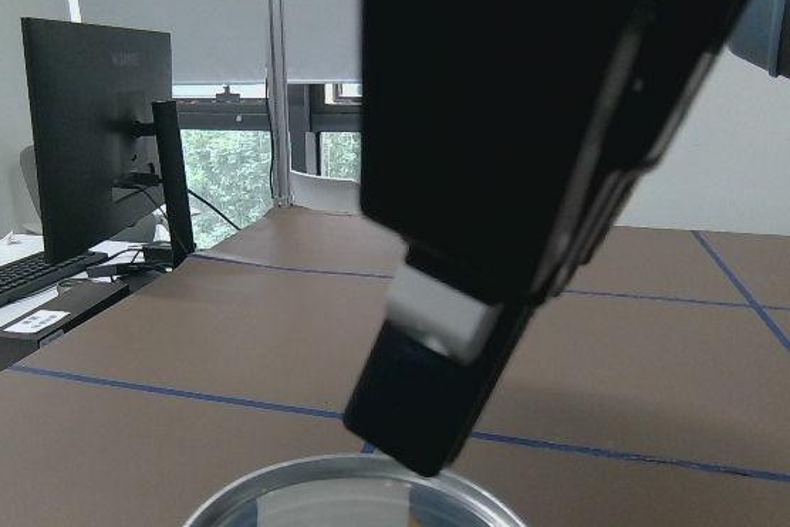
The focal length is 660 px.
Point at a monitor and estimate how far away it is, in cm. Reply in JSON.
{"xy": [105, 131], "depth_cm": 101.0}
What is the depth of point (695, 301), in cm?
85.5
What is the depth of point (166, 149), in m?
1.101
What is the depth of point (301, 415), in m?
0.599
